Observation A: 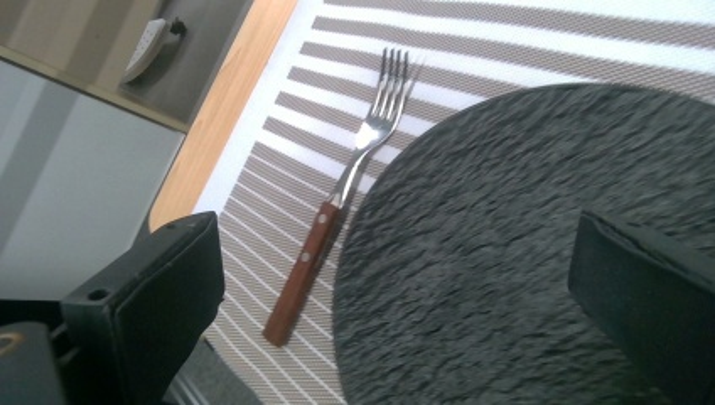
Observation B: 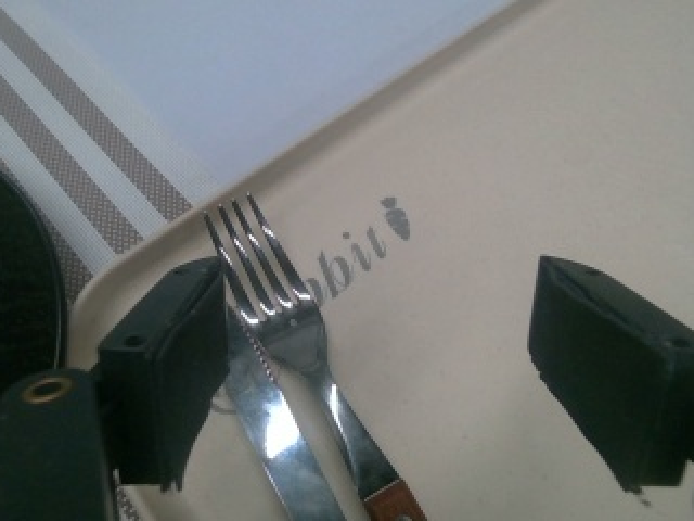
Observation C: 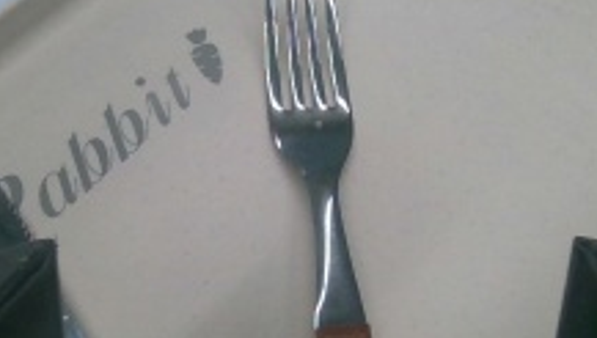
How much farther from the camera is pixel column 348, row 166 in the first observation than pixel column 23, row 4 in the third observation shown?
6.7 centimetres
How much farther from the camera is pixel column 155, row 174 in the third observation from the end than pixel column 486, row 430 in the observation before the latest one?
108.4 centimetres
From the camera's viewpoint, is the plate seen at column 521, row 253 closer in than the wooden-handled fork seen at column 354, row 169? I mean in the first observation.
yep
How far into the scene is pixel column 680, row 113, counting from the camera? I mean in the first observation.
14.5 centimetres
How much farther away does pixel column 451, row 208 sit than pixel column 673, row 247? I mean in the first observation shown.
12.2 centimetres
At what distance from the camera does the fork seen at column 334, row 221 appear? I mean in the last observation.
16.6 centimetres
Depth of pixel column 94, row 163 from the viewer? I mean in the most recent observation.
16.8 centimetres
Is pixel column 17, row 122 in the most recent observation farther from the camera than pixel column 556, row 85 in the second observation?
nope
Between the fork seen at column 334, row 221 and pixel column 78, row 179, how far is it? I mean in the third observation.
7.3 centimetres
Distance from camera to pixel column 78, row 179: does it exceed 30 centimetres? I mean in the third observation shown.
nope
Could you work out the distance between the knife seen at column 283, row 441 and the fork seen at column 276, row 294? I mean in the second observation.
5.0 centimetres
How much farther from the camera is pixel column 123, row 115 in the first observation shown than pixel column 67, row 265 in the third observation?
96.0 centimetres
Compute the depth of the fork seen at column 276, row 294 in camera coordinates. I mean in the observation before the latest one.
16.9 centimetres
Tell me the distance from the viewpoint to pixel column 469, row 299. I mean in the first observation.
18.0 centimetres
